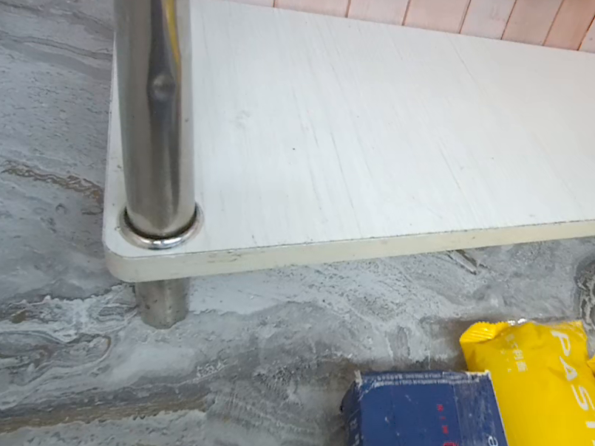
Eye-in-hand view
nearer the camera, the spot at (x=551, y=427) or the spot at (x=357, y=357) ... the spot at (x=551, y=427)
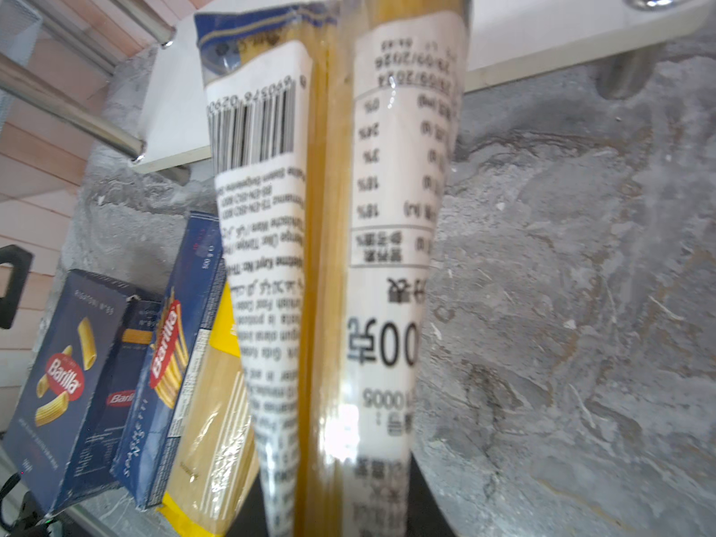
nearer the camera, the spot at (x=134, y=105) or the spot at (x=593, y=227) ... the spot at (x=593, y=227)
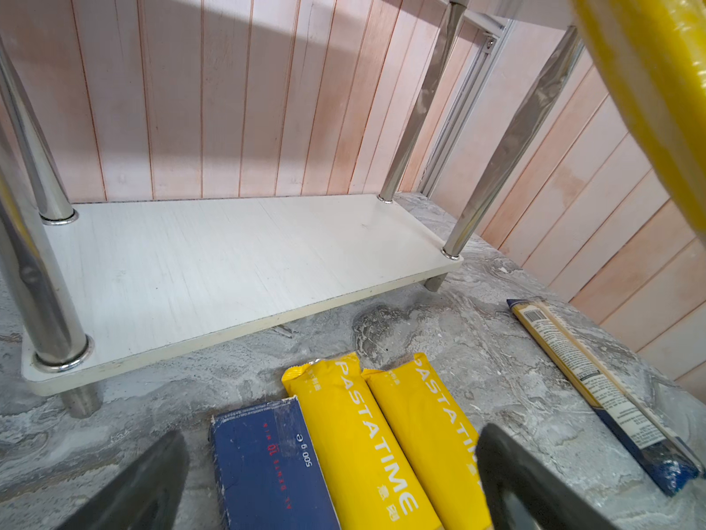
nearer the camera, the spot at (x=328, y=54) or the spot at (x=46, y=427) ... the spot at (x=46, y=427)
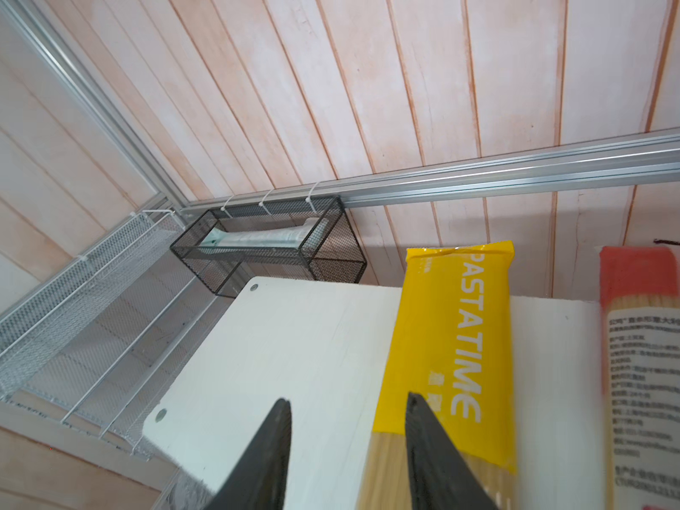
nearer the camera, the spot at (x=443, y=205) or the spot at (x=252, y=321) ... the spot at (x=252, y=321)
